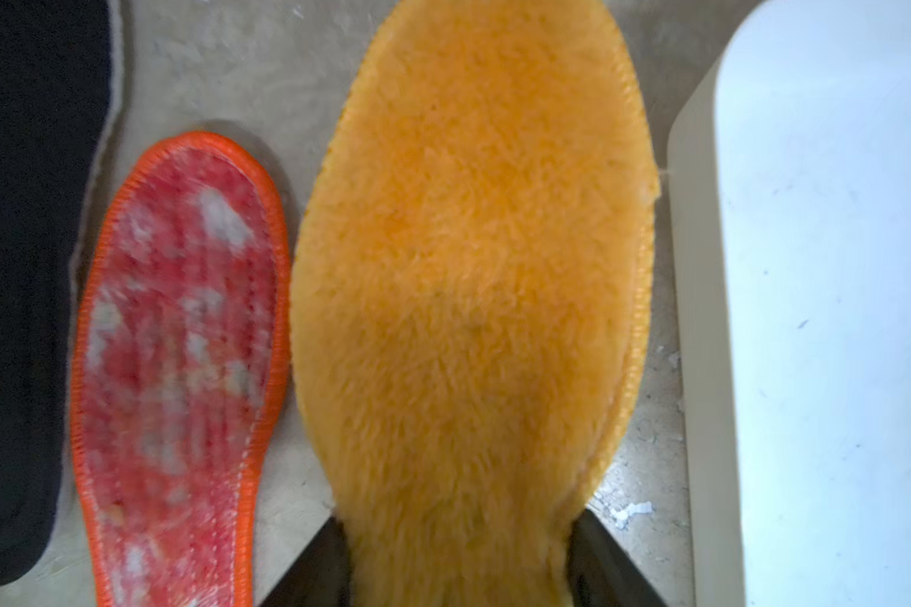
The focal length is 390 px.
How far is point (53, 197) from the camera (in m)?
0.136
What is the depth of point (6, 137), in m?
0.136
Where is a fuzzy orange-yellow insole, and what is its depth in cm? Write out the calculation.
Location: (469, 239)
Endpoints: (291, 304), (648, 332)
Size in pixels = √((648 − 291)² + (332 − 304)²) = 358 px
Real size ≈ 7.6 cm
Distance from the camera = focal length × real size / size in pixels = 390 × 7.6 / 358 = 8.3 cm
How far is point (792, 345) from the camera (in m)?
0.137
